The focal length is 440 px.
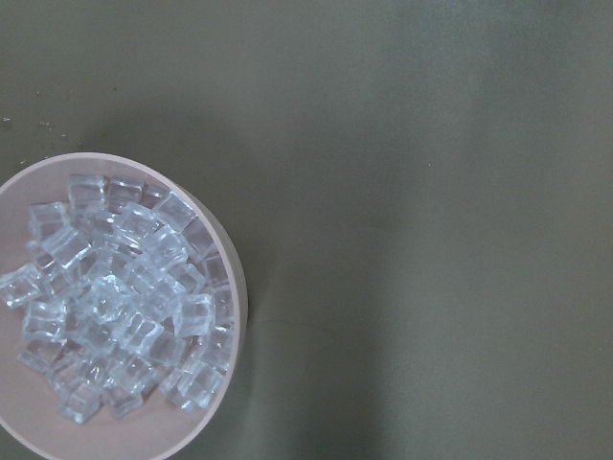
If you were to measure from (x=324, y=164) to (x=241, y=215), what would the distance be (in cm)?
7.7

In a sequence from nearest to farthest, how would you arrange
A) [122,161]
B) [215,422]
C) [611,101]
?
[122,161]
[611,101]
[215,422]

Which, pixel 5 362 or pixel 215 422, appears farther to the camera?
pixel 215 422

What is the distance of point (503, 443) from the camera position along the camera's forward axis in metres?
0.322

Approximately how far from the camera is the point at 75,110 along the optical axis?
0.378 m

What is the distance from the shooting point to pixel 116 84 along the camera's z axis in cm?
37.0

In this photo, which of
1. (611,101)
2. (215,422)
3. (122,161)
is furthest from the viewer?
(215,422)

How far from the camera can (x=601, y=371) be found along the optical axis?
308 millimetres

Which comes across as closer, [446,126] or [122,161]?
[122,161]

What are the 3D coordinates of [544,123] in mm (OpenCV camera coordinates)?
(167, -74, 310)

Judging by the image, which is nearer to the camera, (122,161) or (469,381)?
(122,161)

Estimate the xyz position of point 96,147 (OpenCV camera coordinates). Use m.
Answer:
(-0.179, -0.069, 0.376)

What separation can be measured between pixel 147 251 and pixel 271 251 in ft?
0.307

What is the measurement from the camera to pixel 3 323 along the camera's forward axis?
314 mm

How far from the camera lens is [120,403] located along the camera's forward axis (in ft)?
1.063

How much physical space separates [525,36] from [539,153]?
8.3 centimetres

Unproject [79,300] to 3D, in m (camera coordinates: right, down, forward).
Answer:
(-0.163, 0.052, 0.316)

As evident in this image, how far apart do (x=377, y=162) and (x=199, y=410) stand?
0.709 feet

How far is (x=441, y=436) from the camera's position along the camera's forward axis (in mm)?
330

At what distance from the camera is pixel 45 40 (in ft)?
1.251

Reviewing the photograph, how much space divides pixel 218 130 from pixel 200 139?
17 mm

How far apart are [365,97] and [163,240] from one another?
0.180 m

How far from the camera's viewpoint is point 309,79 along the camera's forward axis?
0.340 m
